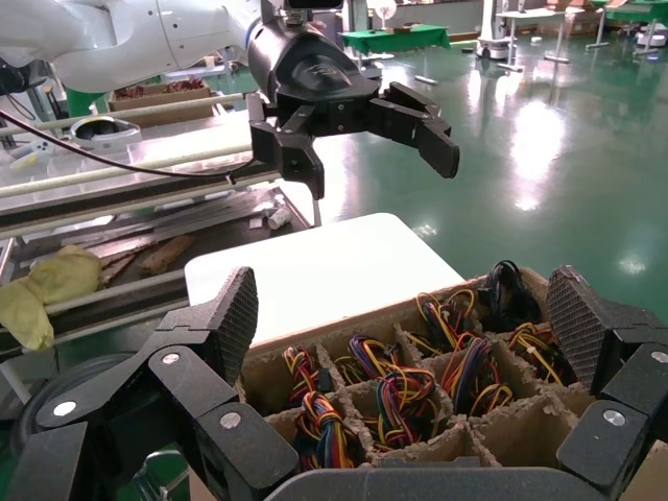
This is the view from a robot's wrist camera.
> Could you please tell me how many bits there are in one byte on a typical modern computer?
Eight bits
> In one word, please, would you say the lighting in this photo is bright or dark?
Bright
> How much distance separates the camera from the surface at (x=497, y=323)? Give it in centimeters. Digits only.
53
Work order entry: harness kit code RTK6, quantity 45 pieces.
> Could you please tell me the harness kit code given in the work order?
RTK6
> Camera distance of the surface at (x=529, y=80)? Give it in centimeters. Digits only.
476
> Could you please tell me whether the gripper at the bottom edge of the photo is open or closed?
It is open
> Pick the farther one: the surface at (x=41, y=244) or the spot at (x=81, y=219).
surface at (x=41, y=244)
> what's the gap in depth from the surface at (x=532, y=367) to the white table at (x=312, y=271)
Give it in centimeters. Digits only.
59
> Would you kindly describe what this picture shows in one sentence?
A gripper is held over a divided cardboard box of bundled colourful cables, with a white robot arm and its black gripper beyond it in a workshop with a shiny green floor.
